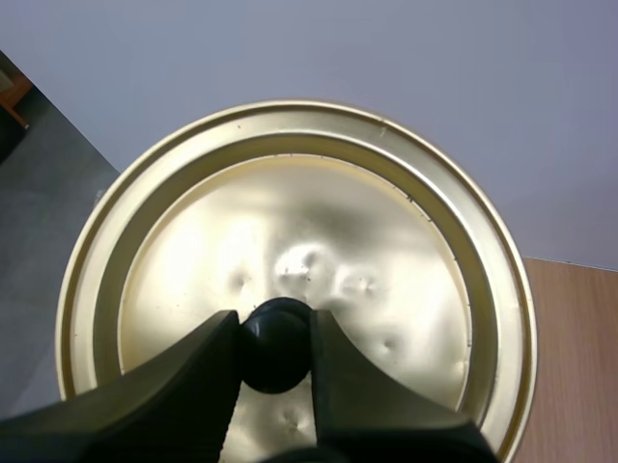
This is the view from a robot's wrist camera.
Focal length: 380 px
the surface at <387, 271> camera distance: 0.156 m
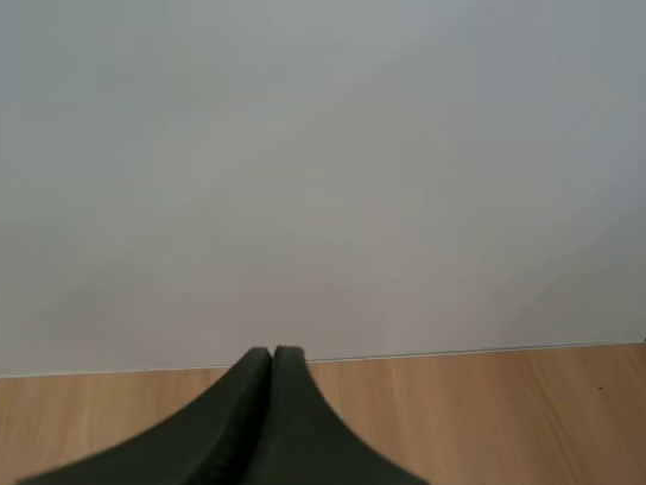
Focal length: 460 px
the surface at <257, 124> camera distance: 0.309 m
